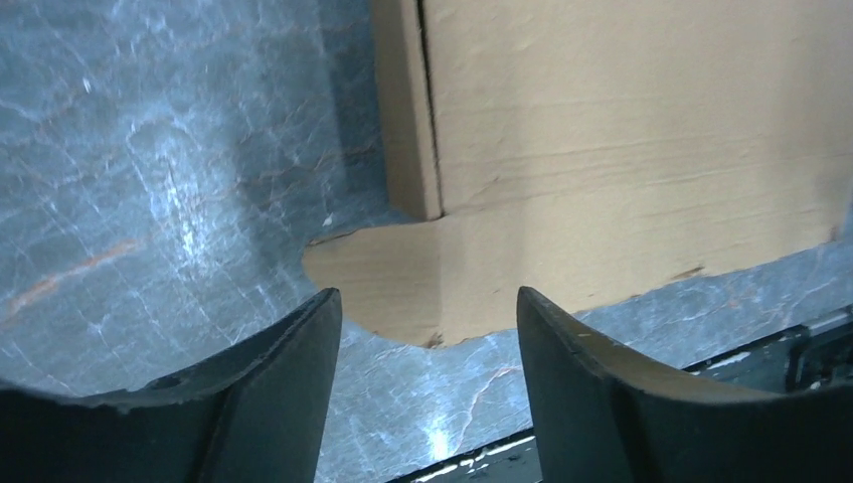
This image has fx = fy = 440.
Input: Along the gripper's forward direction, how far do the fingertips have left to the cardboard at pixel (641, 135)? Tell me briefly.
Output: 0.074 m along the approach axis.
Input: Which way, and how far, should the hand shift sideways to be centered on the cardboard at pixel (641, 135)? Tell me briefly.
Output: Estimate: 0.093 m to the right.
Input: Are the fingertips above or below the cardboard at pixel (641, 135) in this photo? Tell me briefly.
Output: In the photo, the fingertips are below the cardboard at pixel (641, 135).
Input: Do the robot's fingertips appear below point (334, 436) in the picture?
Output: No.
